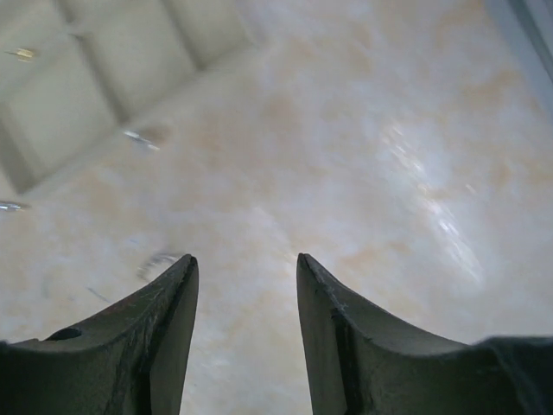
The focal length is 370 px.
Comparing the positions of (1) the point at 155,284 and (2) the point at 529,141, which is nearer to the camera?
(1) the point at 155,284

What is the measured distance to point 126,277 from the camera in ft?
1.055

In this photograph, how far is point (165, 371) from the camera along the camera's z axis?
0.297ft

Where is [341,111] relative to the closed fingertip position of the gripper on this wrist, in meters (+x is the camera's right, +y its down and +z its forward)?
(0.058, -0.091, 0.123)

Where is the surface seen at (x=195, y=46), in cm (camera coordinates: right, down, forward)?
(-6.0, -11.9, 27.2)

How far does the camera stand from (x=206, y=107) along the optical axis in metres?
0.284

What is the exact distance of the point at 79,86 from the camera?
0.954 ft

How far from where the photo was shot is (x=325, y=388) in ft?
0.307

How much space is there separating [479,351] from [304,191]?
0.820 ft

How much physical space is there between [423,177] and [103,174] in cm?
25.3

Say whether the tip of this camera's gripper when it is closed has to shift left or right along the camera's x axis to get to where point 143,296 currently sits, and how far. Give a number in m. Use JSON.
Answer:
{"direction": "left", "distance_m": 0.023}

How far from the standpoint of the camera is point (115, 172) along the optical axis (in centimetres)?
30.4

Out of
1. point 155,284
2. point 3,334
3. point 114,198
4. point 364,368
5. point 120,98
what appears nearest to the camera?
point 364,368

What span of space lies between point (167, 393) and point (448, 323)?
25.5 cm

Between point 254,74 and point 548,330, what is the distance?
285 millimetres

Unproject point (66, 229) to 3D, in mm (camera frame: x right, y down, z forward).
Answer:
(-187, 20, 321)

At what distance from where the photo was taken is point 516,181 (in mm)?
264

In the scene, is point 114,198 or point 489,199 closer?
point 489,199

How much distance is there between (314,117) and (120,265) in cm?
20.7

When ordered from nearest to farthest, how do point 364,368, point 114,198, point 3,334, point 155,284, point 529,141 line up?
point 364,368
point 155,284
point 529,141
point 114,198
point 3,334

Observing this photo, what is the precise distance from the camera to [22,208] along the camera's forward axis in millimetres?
324

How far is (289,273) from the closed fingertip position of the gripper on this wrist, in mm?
156

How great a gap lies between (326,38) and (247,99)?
0.070m

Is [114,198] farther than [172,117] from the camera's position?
Yes

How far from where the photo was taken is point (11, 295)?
343 mm

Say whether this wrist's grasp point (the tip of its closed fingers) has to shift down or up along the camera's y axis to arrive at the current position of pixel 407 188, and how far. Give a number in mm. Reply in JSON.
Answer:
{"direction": "up", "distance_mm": 35}

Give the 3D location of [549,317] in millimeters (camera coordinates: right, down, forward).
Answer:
(198, 80, 278)
